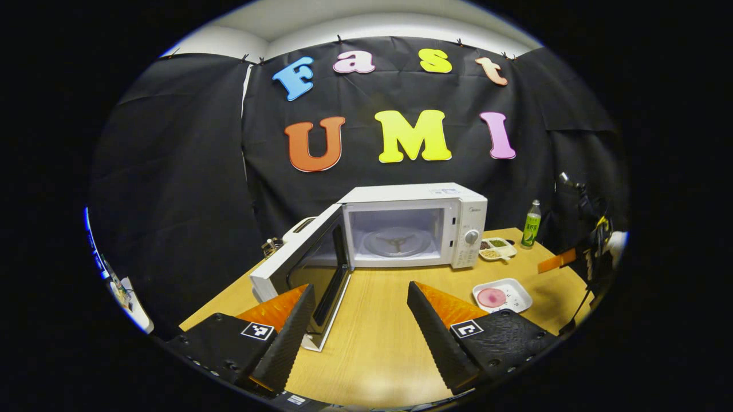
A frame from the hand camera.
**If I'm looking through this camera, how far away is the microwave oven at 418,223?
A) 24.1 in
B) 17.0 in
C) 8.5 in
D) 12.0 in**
A) 24.1 in

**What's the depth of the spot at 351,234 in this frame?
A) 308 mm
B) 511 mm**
B) 511 mm

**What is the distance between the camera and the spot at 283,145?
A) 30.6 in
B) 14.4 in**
A) 30.6 in

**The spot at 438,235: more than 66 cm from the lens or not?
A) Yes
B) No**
B) No

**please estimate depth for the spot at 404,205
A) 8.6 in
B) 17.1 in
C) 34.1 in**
B) 17.1 in

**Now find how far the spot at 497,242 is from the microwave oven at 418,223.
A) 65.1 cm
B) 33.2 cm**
B) 33.2 cm

